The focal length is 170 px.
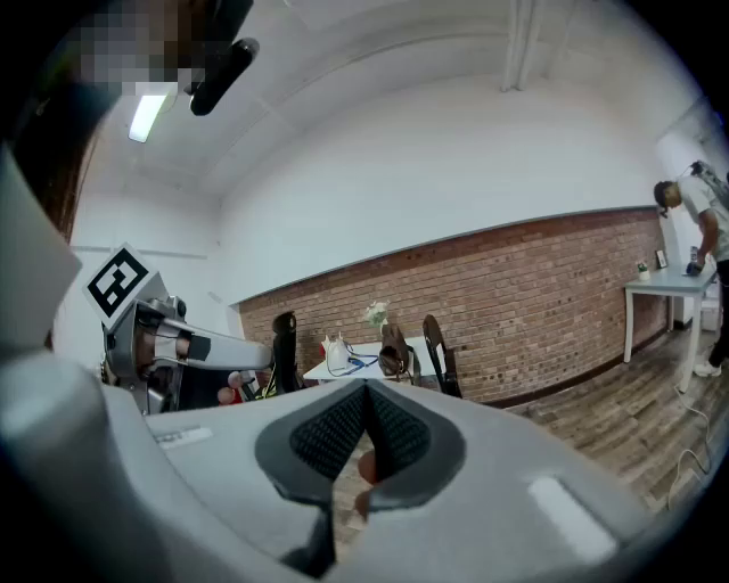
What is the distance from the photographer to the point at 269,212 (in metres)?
1.598

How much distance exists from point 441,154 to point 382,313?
1.287 m

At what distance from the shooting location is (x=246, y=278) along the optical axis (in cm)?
175.8

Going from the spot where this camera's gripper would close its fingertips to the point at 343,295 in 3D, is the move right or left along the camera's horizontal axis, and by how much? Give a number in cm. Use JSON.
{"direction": "left", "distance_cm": 19.5}

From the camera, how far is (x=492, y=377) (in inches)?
42.78

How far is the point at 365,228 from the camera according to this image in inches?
49.47

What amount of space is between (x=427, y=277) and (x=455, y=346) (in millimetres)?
567

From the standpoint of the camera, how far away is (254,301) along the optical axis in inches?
75.44

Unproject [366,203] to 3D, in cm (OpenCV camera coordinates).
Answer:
(-0.4, -68.9, 124.4)

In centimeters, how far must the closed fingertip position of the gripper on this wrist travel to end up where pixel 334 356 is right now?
88.2

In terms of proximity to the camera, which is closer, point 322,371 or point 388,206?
point 322,371

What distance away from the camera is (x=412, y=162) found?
3.641 ft

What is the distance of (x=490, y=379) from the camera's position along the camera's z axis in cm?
109.2

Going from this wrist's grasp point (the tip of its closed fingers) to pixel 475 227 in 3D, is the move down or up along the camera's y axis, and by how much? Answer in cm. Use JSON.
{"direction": "up", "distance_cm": 48.8}

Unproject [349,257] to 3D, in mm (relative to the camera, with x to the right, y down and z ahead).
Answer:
(-135, -267, 1310)

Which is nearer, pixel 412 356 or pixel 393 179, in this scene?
pixel 412 356

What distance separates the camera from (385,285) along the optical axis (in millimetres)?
1362

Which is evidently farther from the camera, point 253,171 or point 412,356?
point 253,171

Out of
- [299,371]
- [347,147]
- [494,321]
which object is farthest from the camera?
[299,371]

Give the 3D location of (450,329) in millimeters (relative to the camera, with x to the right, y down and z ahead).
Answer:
(625, 278, 1200)

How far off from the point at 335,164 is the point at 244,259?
4.751 ft

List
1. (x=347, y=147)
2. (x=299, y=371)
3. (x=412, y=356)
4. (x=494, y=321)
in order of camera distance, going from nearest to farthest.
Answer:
1. (x=412, y=356)
2. (x=494, y=321)
3. (x=347, y=147)
4. (x=299, y=371)

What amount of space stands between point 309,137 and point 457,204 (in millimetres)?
1654

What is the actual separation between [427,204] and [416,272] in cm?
50.4

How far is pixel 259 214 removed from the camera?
165.9 cm

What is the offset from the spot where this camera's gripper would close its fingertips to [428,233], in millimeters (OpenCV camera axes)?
(431, -452, 1001)

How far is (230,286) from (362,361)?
2.015 meters
